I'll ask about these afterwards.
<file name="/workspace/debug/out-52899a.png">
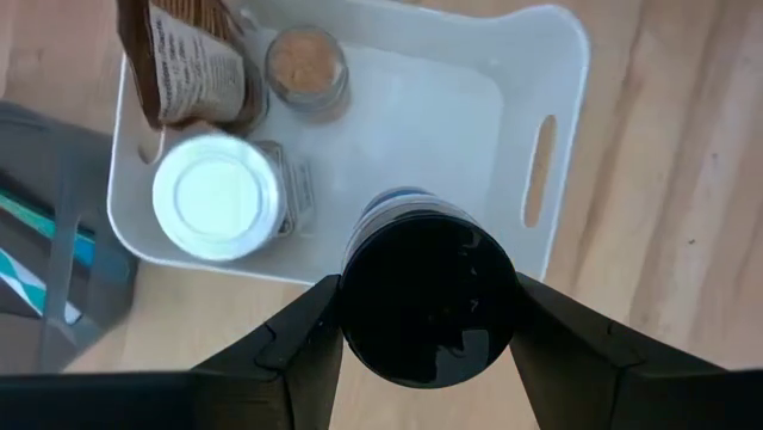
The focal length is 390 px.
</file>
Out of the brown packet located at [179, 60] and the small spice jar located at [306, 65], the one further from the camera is the small spice jar.
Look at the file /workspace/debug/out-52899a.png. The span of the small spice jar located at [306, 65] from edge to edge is 4 cm.
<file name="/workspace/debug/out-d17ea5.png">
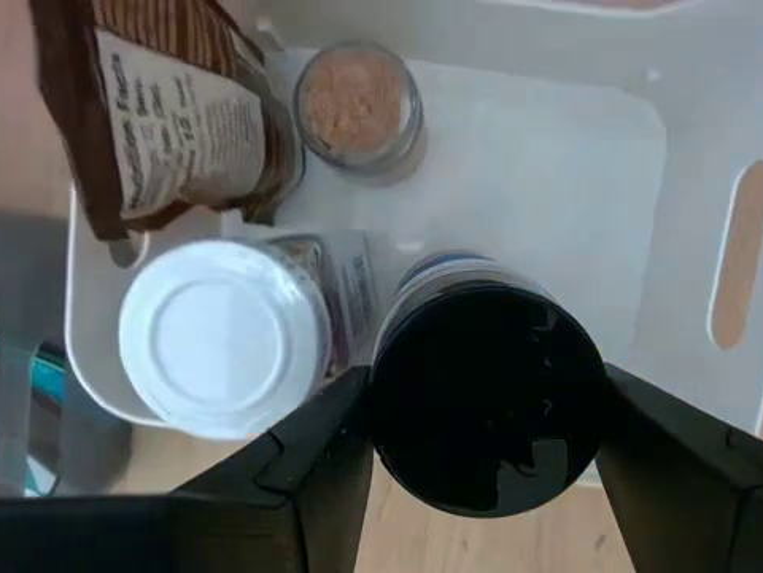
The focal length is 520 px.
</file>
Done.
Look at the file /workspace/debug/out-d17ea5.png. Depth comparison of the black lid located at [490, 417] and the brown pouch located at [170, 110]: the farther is the brown pouch.
